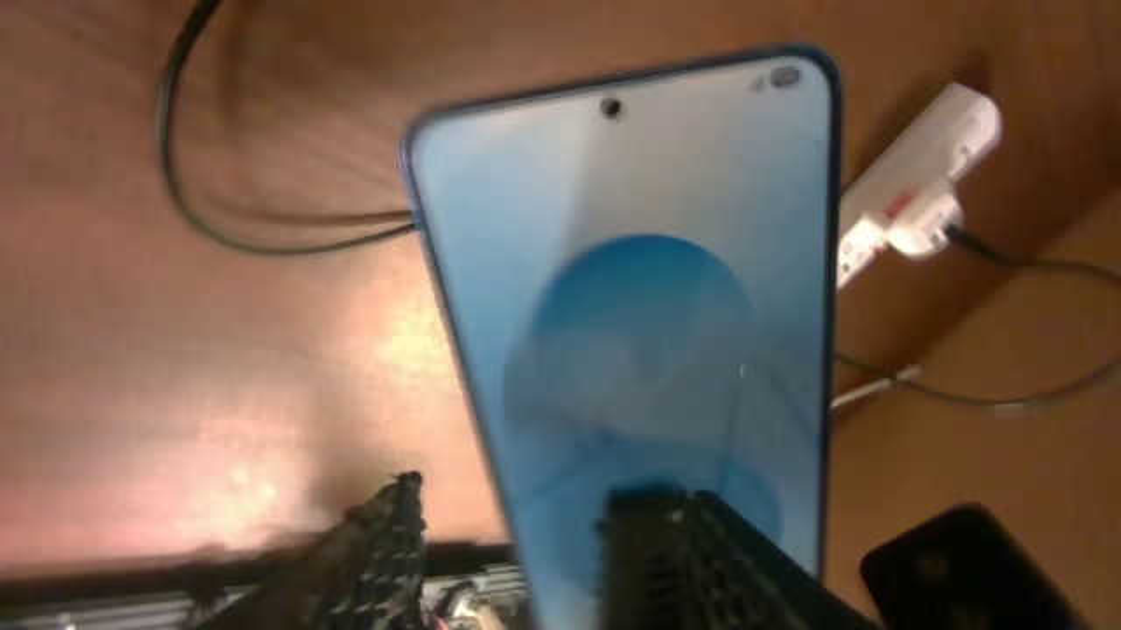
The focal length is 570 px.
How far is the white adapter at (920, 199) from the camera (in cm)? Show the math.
Actual size ≈ 6.4 cm
Opposite edges: (877, 159), (946, 224)
Size in the image = √((946 - 877)² + (224 - 159)²) = 95 px
Distance = focal length × actual size / size in the image = 570 × 6.4 / 95 = 38.4 cm
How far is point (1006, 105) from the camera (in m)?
0.426
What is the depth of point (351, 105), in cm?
22.9
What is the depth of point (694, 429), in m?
0.117
